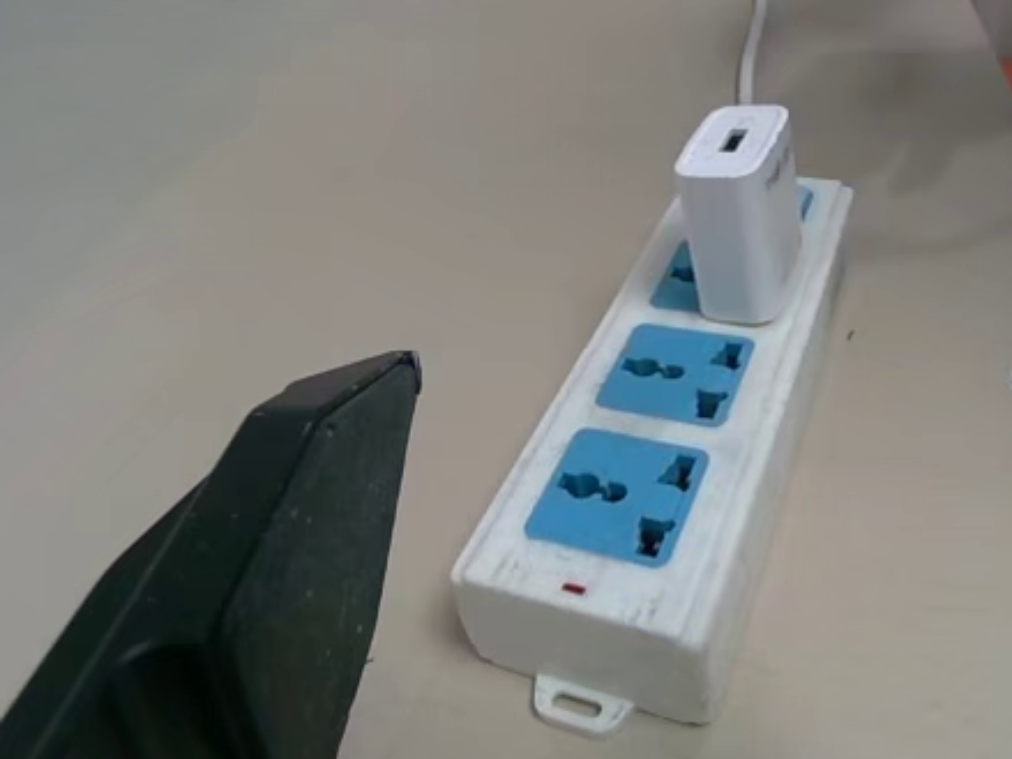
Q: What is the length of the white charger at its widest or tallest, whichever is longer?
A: 6.0 centimetres
